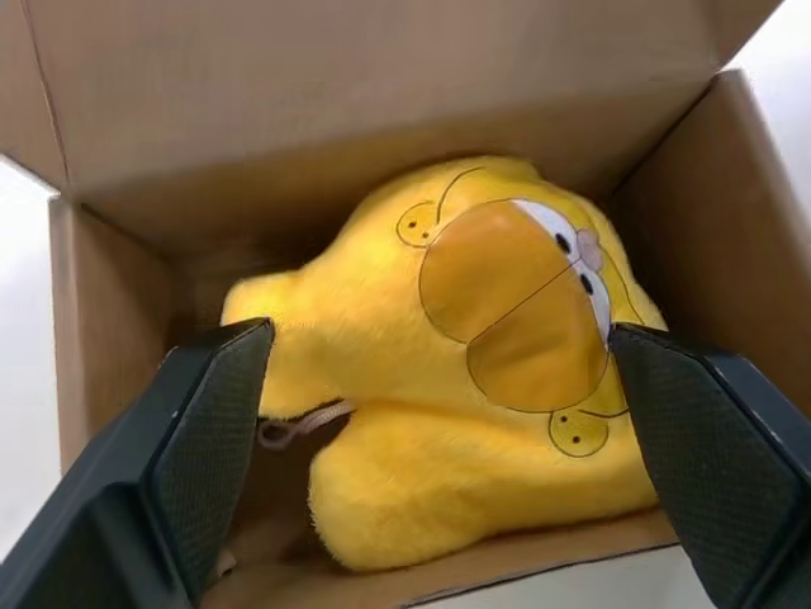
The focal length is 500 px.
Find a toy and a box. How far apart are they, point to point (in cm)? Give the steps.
Toy: at (460, 305), depth: about 10.7 cm
Box: at (218, 133), depth: about 11.2 cm
Difference in the image plane: about 6.7 cm
Depth difference = 11.2 - 10.7 = 0.5 cm
Distance = sqrt(difference in the image plane^2 + depth difference^2) = sqrt(6.7^2 + 0.5^2) = 6.7 cm
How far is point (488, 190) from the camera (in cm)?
11.5
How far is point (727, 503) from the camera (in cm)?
6.8
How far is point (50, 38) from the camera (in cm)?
10.3
